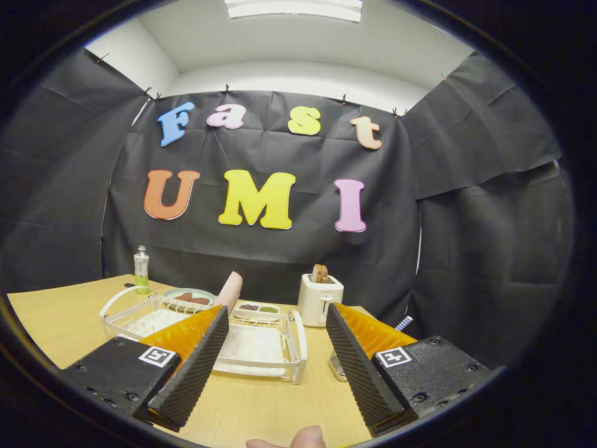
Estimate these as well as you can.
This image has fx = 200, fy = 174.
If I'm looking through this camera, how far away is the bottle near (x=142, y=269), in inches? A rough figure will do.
That's 22 inches.
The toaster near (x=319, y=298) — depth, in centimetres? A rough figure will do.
Its depth is about 54 centimetres.
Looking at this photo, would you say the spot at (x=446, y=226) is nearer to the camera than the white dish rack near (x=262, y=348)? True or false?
false
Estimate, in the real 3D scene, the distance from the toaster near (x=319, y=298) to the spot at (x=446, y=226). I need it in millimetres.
Approximately 696 millimetres.
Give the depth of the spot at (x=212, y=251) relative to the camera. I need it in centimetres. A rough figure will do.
Close to 84 centimetres.
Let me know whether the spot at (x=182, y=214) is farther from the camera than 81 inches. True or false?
false
